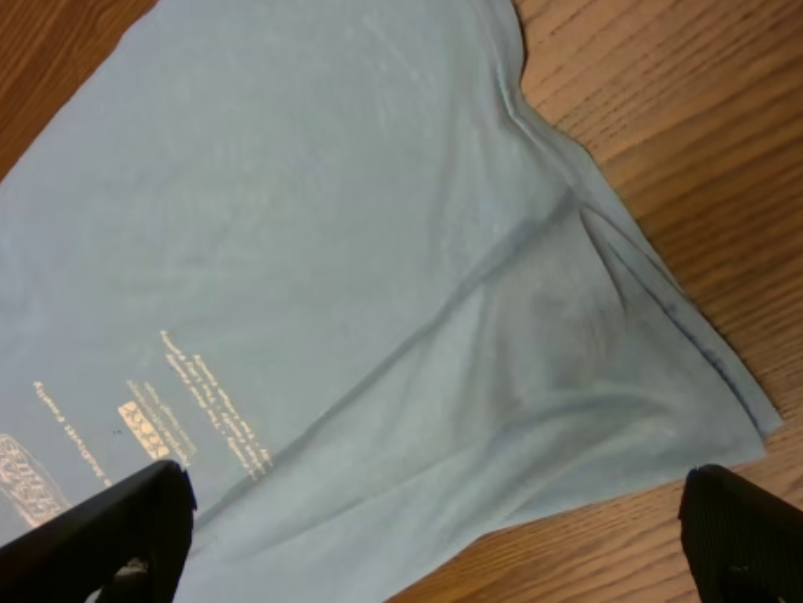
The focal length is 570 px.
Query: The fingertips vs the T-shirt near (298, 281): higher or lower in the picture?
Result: lower
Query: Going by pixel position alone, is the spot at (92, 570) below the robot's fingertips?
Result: yes
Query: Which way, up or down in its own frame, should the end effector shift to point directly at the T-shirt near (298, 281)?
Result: down
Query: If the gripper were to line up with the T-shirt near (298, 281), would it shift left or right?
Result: left
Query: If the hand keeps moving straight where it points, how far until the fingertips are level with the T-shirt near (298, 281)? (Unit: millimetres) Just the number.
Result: 198
